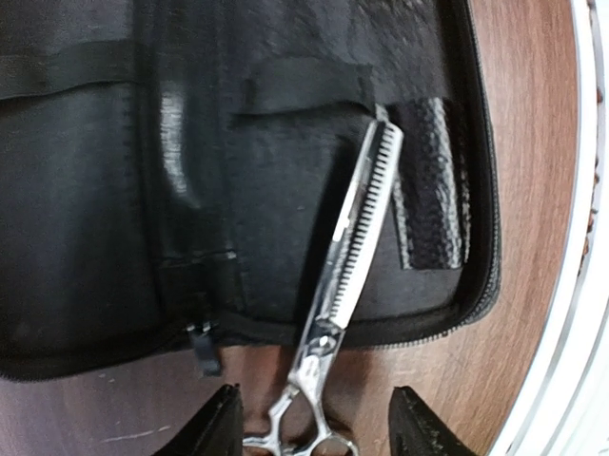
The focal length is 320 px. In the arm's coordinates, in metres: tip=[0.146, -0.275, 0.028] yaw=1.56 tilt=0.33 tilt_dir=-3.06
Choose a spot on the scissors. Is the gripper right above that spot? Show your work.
Scissors: pixel (356, 235)
Where the gripper would land: (317, 387)
Gap right in the image ≈ 0.011 m
Gap up in the image ≈ 0.053 m
Image right, in the arm's axes = (cos(yaw), sin(yaw)) = (cos(1.56), sin(1.56)) = (0.011, 1.000)
Image up, in the arm's axes = (-sin(yaw), cos(yaw)) = (-1.000, 0.011)
Move = gap right × image right + gap up × image up = 0.011 × (0.011, 1.000) + 0.053 × (-1.000, 0.011) = (-0.053, 0.012) m
Goal = tip + move = (0.146, -0.275) + (-0.053, 0.012) = (0.093, -0.263) m
Distance to move = √((-0.053)² + 0.012²) = 0.054 m
Lined up (within 0.02 m)? 0.054 ≥ 0.02, so no
